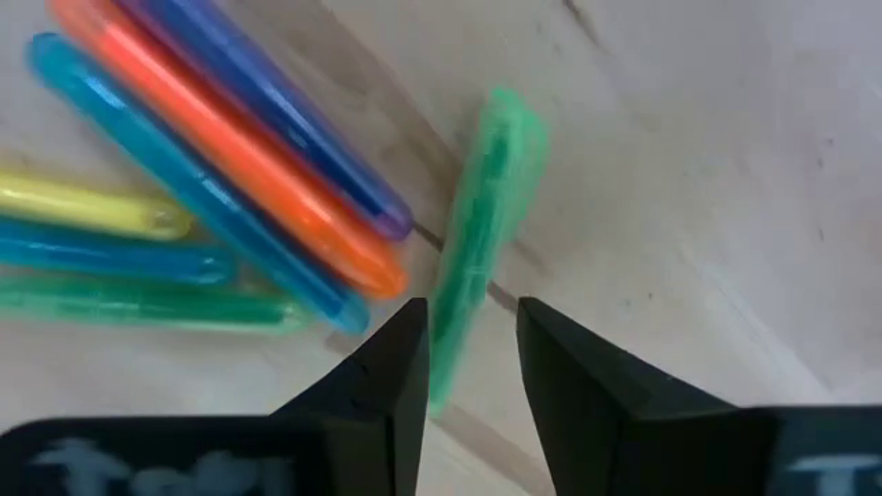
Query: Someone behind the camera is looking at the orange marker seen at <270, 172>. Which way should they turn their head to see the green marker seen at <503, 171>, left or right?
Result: Right
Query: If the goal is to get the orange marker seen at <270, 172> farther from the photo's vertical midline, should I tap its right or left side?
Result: Right
